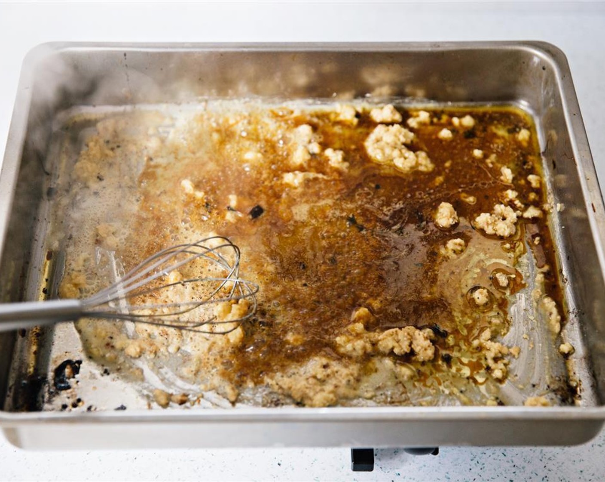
(1) What's the grasp width for the whisk wires?
Solution: 6.0 centimetres
(2) distance from camera to the whisk wires?
Solution: 68.6 centimetres
(3) What is the length of the whisk wires at its widest or tallest, whichever is longer?
Solution: 12.5 centimetres
